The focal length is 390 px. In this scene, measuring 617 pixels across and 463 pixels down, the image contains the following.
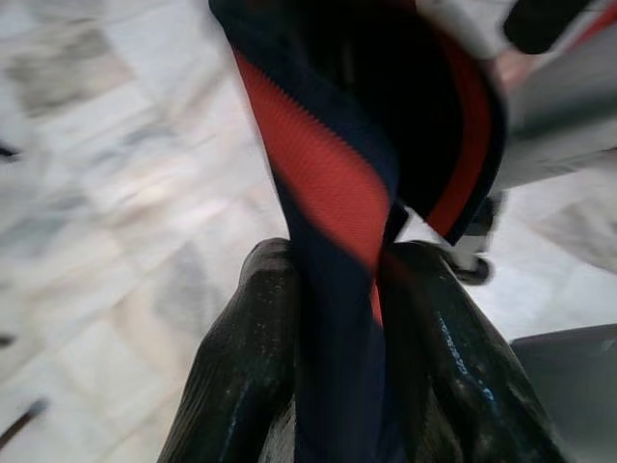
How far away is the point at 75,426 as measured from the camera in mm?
811

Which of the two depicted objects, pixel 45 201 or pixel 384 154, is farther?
pixel 45 201

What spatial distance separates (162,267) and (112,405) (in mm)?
304

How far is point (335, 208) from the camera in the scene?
0.069 meters

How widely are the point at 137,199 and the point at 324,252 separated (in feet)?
3.107

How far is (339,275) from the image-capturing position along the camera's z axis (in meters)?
0.075

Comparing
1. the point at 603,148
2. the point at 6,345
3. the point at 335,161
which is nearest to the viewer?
the point at 335,161

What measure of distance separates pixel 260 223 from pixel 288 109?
830 millimetres

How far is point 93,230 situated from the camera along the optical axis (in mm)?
906

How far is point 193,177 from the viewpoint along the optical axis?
92.6 cm

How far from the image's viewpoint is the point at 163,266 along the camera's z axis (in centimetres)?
86.9

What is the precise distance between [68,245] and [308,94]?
3.327 ft

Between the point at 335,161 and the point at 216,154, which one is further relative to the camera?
the point at 216,154

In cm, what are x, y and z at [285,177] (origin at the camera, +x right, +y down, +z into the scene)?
(-0.5, -0.9, 7.0)

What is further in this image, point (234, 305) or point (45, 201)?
point (45, 201)

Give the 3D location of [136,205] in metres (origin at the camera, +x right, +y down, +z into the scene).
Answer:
(-0.417, -0.054, 0.915)

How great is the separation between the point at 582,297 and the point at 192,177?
36.23 inches

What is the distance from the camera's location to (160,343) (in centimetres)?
83.2

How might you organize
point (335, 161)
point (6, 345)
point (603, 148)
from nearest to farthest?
1. point (335, 161)
2. point (603, 148)
3. point (6, 345)

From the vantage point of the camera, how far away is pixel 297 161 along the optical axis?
67 mm

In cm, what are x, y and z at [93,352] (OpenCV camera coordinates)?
(-47.6, 26.9, 83.8)

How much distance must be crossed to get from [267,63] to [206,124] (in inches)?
37.93

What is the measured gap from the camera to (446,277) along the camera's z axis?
7.0 centimetres
